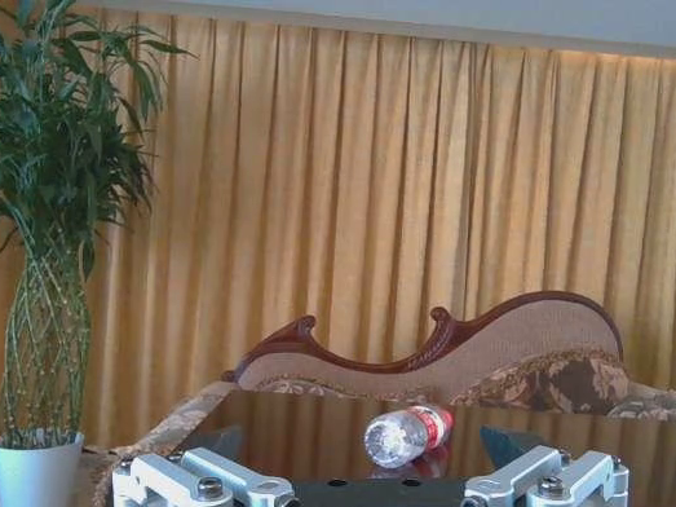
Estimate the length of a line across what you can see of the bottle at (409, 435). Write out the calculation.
Physical size ≈ 6.0 cm
Endpoints: (397, 410), (419, 454)
Size in the image = √((419 - 397)² + (454 - 410)²) = 49 px
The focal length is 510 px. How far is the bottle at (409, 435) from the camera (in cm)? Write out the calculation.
Distance from the camera = focal length · physical size / size in the image = 510 · 6.0 / 49 = 62.4 cm
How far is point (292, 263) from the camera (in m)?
2.69
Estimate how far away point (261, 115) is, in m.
2.66
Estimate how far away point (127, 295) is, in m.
2.70
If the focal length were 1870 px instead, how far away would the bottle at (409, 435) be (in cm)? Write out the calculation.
Distance from the camera = focal length · physical size / size in the image = 1870 · 6.0 / 49 = 229.0 cm
